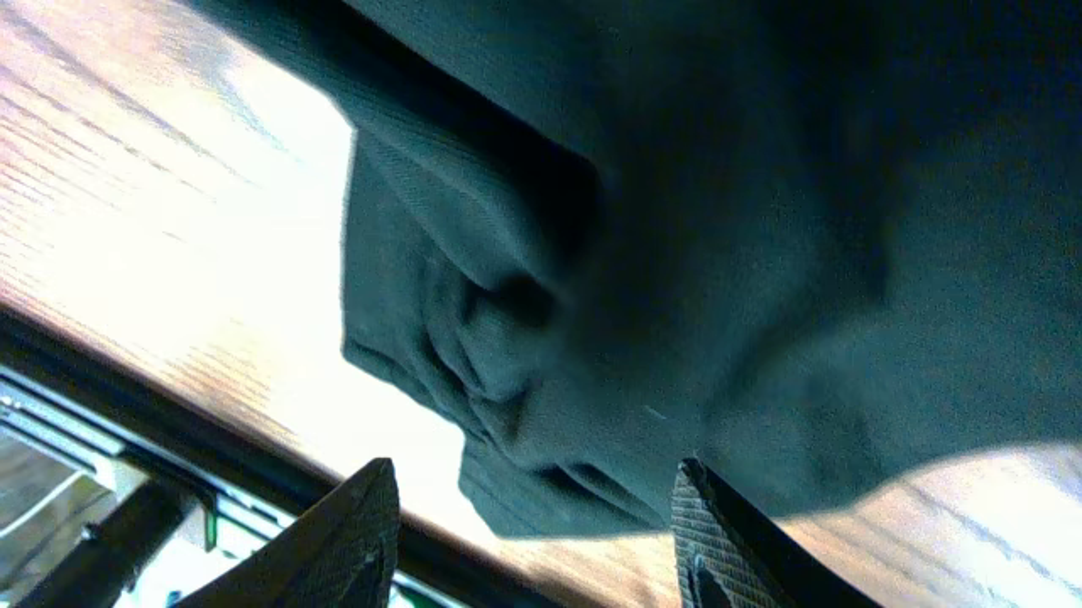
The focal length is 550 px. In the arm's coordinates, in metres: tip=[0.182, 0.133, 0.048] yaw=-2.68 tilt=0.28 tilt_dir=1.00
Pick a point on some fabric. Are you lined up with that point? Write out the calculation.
Fabric: at (712, 245)
Going straight down, the gripper lands at: (589, 324)
Error right in the picture ≈ 0.026 m
Error up in the picture ≈ 0.025 m
Picture right, in the arm's axes = (cos(yaw), sin(yaw)) = (cos(-2.68), sin(-2.68)) = (-0.895, -0.445)
Picture up, in the arm's axes = (-sin(yaw), cos(yaw)) = (0.445, -0.895)
Move = error right × picture right + error up × picture up = 0.026 × (-0.895, -0.445) + 0.025 × (0.445, -0.895) = (-0.012, -0.034) m
Target = tip + move = (0.182, 0.133) + (-0.012, -0.034) = (0.170, 0.099) m
Distance to move = √((-0.012)² + (-0.034)²) = 0.036 m
Lined up (within 0.02 m)? 0.036 ≥ 0.02, so no
